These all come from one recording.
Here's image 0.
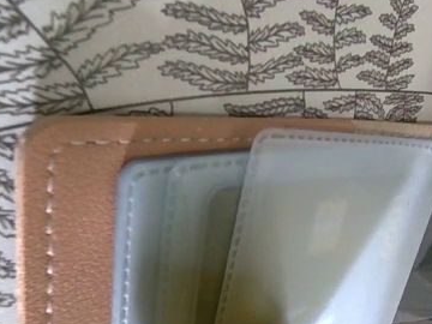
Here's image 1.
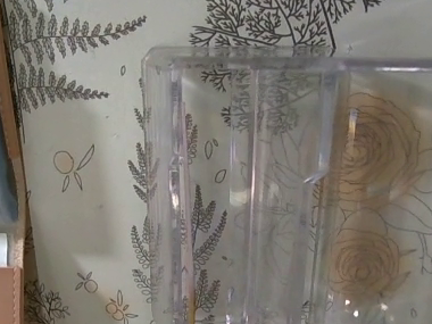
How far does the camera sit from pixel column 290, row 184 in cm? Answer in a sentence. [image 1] It's 15.4 centimetres away.
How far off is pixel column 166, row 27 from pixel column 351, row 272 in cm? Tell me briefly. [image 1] About 10.8 centimetres, straight-line.
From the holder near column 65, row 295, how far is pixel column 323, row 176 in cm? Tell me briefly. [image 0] About 4.9 centimetres apart.
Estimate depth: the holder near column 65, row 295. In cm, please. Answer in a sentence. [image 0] It's roughly 7.2 centimetres from the lens.
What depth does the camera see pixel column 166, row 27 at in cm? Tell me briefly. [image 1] About 14.8 centimetres.
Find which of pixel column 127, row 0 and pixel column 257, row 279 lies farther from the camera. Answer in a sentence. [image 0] The farther one is pixel column 257, row 279.
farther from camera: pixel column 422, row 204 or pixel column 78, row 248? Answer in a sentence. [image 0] Pixel column 422, row 204 is deeper.
